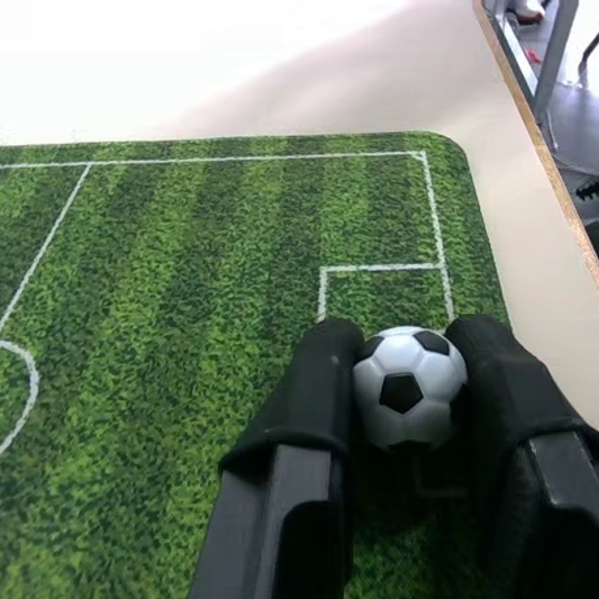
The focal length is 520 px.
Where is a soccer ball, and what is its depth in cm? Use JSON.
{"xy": [406, 385], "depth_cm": 7.9}
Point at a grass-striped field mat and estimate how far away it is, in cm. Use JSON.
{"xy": [145, 327], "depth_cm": 11.7}
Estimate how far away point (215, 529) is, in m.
0.06
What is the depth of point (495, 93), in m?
0.18
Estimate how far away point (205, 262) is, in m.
0.13
